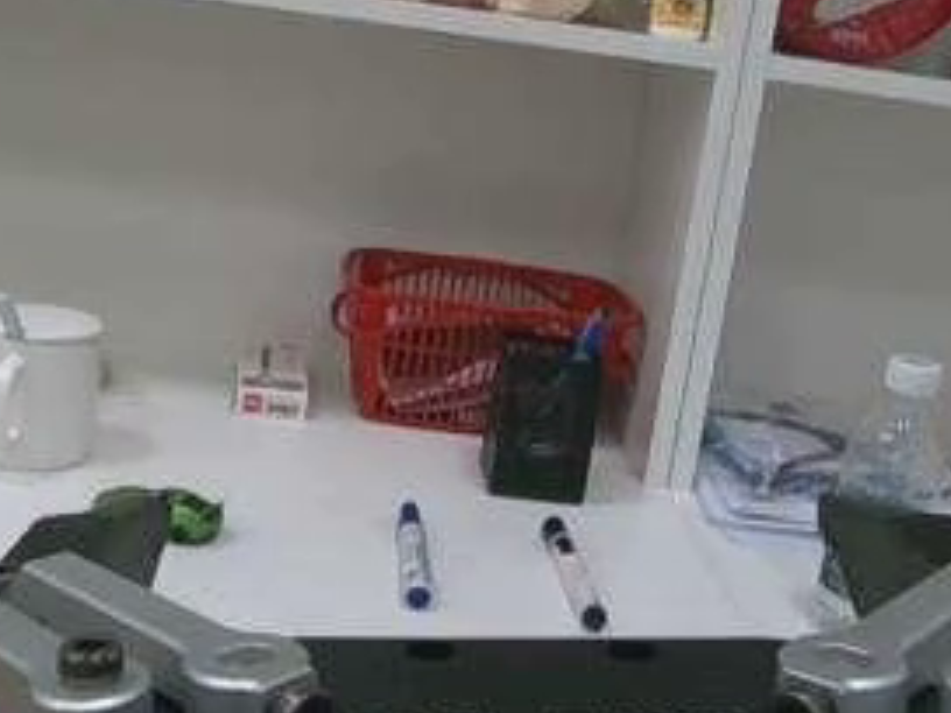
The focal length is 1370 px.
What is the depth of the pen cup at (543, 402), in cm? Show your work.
Physical size ~ 11.7 cm
Endpoints: (530, 499), (552, 343)
Apparent size = sqrt((552 - 530)**2 + (499 - 343)**2) = 158 px
Depth = focal length * physical size / apparent size = 1370 * 11.7 / 158 = 101.4 cm
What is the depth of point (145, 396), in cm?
111.7
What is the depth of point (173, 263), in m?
1.27
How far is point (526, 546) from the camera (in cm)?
92.4
